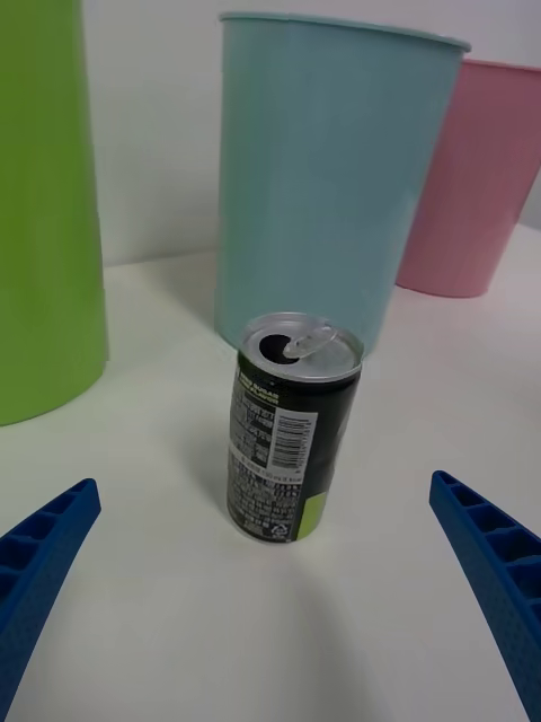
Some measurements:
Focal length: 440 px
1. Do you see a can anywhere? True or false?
True
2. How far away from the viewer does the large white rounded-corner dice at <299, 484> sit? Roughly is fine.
The camera can't see the large white rounded-corner dice from here.
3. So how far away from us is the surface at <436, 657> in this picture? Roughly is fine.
About 18 cm
